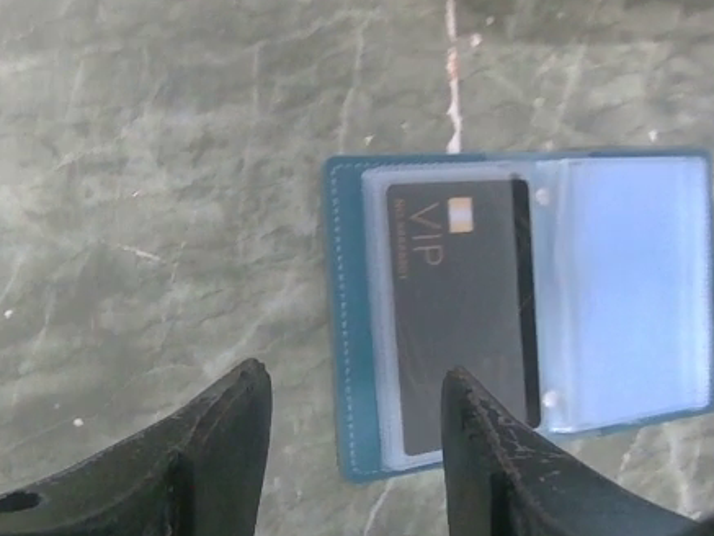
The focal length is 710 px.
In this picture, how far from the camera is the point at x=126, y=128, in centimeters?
20 centimetres.

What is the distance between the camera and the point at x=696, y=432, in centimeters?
28 centimetres.

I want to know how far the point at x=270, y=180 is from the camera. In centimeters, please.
22 centimetres.

